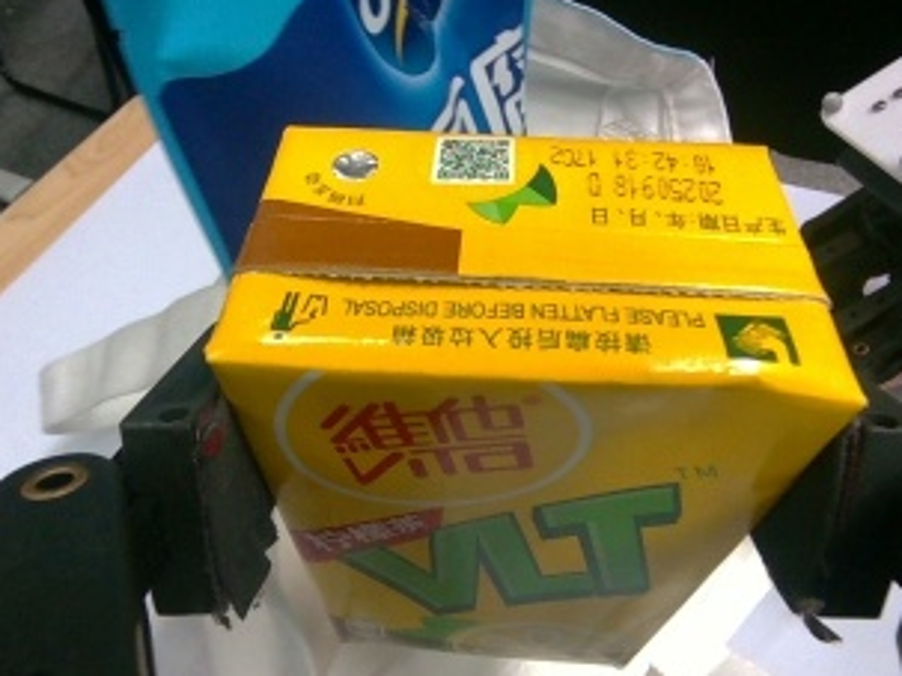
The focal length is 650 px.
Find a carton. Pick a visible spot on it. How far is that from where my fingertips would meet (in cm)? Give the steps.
Where the fingertips would meet: at (490, 371), depth ≈ 11.4 cm
Carton: at (534, 418), depth ≈ 7.2 cm
Ahead = object depth − fingertip depth = 7.2 − 11.4 = -4.2 cm
Right of the fingertips ≈ 0.1 cm
Down from the fingertips ≈ 0.2 cm
Straight-line distance = √(ahead² + right² + down²) = √((-4.2)² + 0.1² + 0.2²) = 4.2 cm
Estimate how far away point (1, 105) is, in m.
1.594
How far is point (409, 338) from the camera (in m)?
0.070
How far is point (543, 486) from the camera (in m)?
0.081
